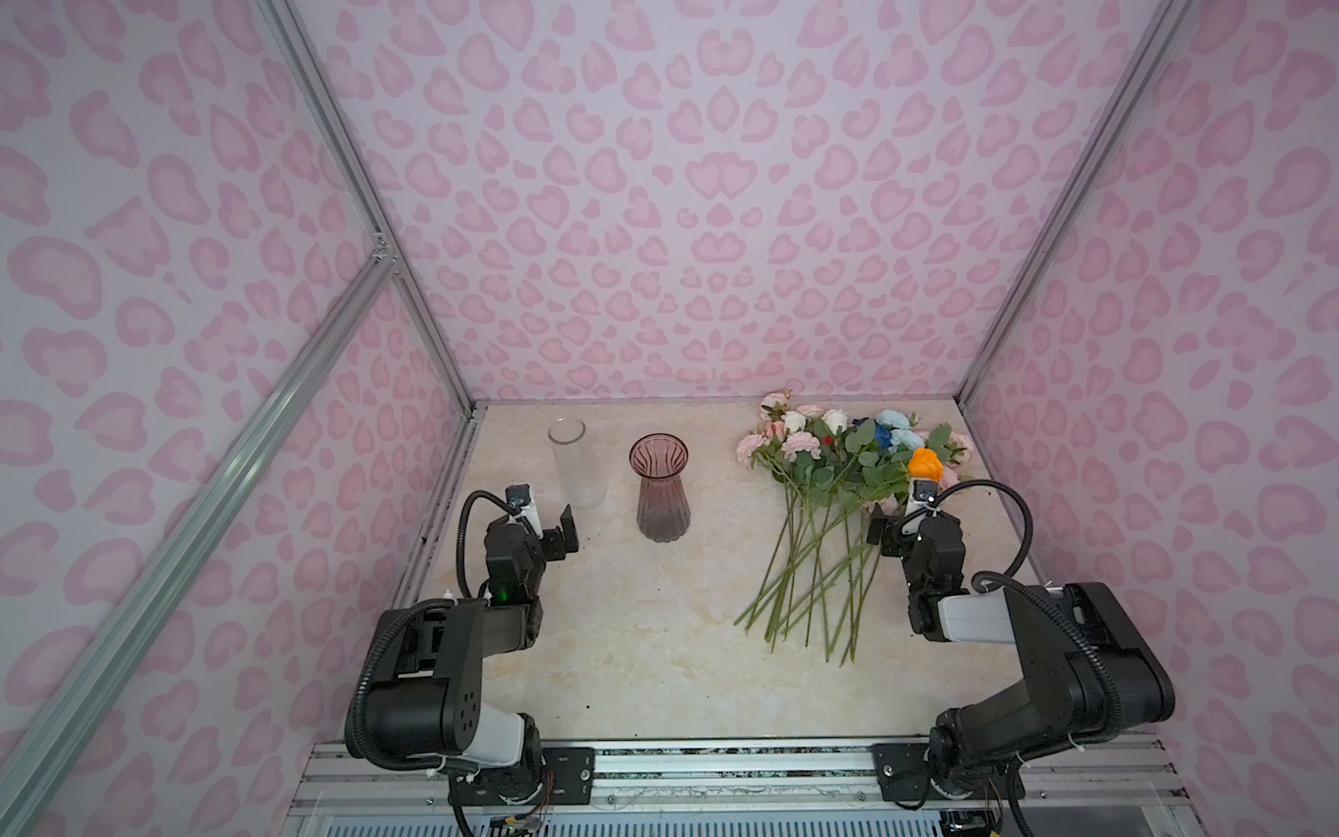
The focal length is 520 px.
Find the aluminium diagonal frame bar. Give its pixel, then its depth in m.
(168, 559), 0.541 m
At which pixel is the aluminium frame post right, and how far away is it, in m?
(1009, 319), 1.066 m
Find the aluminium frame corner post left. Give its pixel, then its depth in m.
(340, 144), 0.807 m
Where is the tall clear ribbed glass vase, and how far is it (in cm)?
(566, 430), 92.1 cm
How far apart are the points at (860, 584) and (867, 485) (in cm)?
19.2
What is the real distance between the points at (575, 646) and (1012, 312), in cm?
105.3
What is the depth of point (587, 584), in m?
0.95
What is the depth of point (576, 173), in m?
0.89
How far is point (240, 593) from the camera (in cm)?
66.0
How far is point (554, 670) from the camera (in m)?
0.85
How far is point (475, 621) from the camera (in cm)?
48.8
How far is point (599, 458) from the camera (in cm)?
113.3
